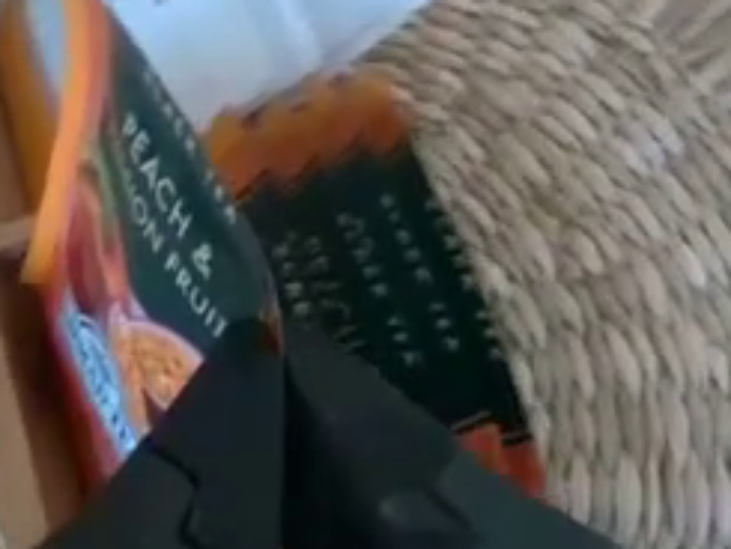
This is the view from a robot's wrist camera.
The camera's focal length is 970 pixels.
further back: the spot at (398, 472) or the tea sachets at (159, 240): the tea sachets at (159, 240)
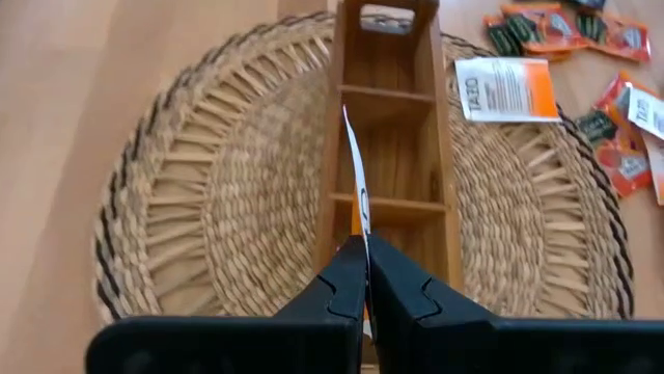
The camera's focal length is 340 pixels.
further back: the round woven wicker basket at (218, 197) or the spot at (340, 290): the round woven wicker basket at (218, 197)
